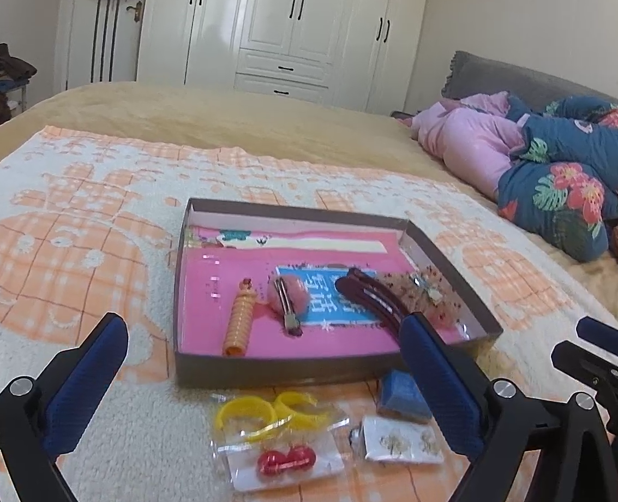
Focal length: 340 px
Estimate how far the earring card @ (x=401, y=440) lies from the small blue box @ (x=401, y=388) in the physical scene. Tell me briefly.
I'd say 4.1 cm.

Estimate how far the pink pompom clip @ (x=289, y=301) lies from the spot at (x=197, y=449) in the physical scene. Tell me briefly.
I'd say 14.9 cm.

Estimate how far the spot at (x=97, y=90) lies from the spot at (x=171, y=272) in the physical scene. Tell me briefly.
I'd say 121.1 cm.

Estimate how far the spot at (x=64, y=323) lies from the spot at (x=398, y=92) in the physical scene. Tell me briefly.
I'd say 317.1 cm.

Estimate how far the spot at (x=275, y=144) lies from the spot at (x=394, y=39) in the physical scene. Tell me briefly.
I'd say 252.1 cm.

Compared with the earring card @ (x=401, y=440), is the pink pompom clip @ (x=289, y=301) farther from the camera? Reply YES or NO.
YES.

